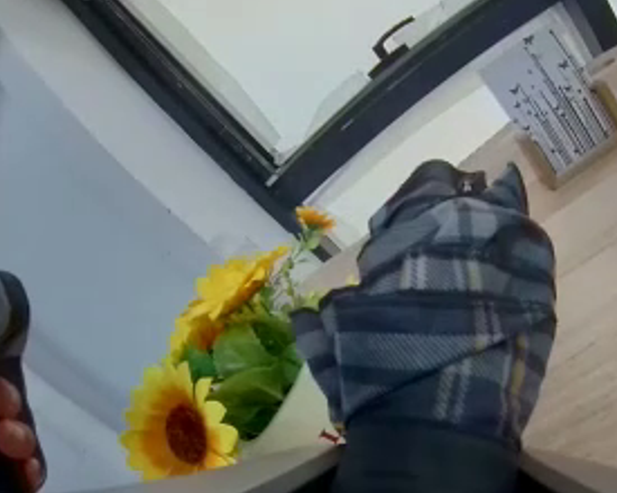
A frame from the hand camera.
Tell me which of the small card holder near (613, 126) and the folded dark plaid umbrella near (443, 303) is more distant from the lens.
It's the small card holder.
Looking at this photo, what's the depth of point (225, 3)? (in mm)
Estimated at 805 millimeters.
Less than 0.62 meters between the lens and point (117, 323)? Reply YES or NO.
NO
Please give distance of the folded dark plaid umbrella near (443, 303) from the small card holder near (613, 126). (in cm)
My estimate is 31.5 centimeters.
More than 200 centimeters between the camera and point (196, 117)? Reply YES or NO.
NO
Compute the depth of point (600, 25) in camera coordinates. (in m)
Estimated at 0.496 meters.
